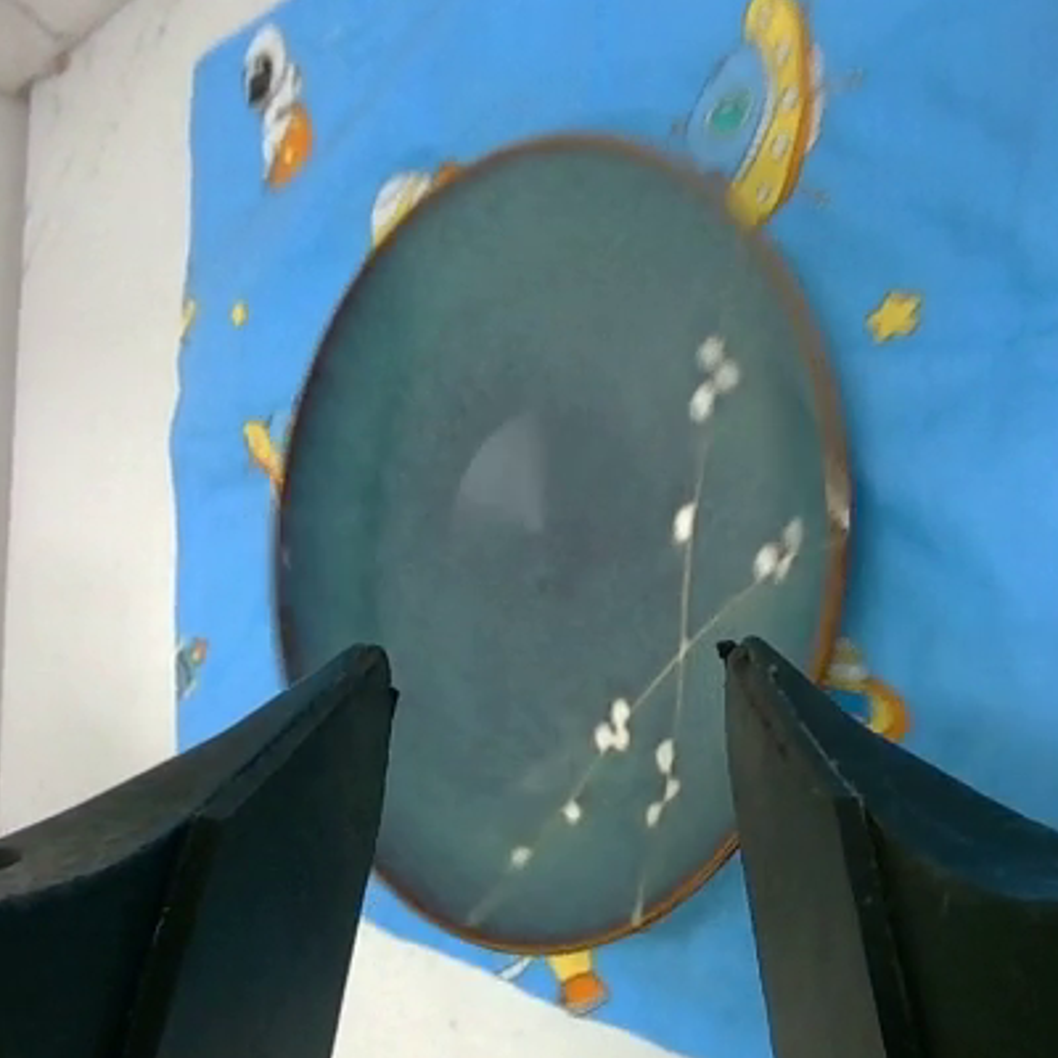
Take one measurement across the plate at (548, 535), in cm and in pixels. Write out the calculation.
Actual size ~ 20.9 cm
Opposite edges: (535, 954), (587, 136)
Apparent size = sqrt((587 - 535)**2 + (954 - 136)**2) = 820 px
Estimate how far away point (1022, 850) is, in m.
0.07
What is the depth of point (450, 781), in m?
0.31
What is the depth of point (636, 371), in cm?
27.2
